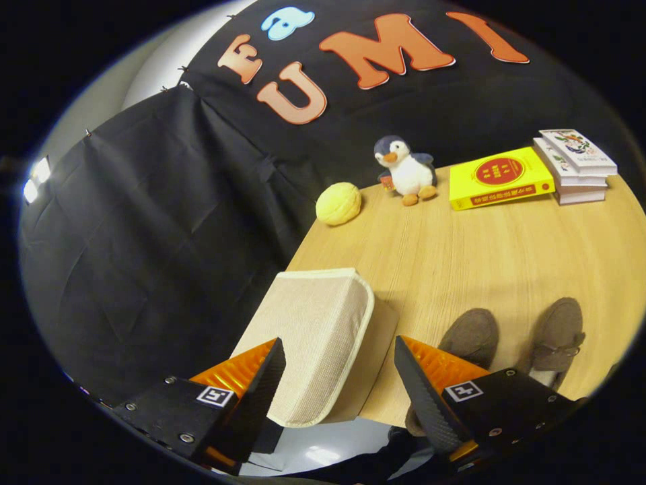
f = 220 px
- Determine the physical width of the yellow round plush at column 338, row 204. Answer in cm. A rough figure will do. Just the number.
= 17
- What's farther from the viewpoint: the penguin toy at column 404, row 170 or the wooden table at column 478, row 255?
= penguin toy
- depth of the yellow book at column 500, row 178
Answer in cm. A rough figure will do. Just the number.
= 39
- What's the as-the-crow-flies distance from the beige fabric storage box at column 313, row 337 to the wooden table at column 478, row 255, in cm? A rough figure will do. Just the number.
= 35
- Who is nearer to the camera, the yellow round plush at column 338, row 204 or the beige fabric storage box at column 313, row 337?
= beige fabric storage box
